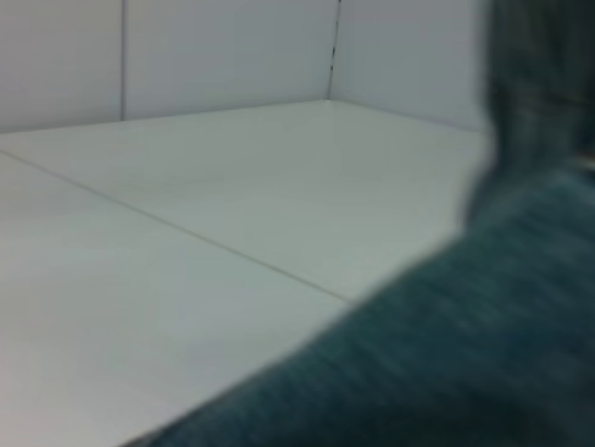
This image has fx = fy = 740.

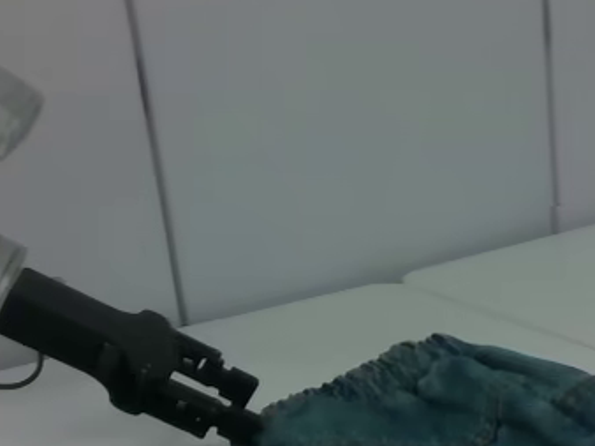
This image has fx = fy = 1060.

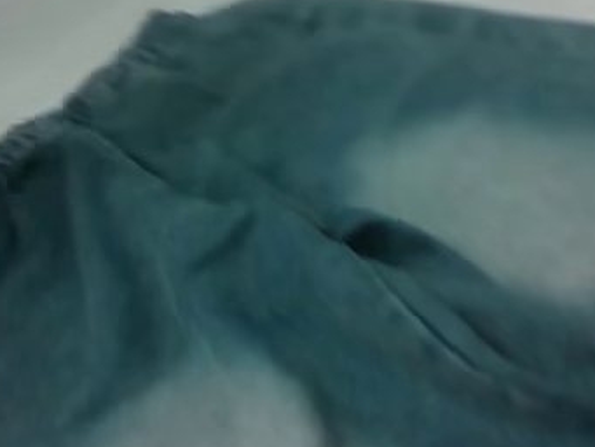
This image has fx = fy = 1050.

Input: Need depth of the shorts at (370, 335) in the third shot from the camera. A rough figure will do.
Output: Around 38 centimetres.
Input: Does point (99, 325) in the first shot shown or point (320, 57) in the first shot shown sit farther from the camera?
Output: Point (320, 57) in the first shot shown.
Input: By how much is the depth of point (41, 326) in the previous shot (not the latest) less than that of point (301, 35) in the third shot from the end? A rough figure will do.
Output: 52 centimetres.
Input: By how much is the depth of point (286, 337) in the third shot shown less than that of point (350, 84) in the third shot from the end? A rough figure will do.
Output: 72 centimetres.
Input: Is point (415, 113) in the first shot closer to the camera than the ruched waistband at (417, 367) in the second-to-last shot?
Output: No.
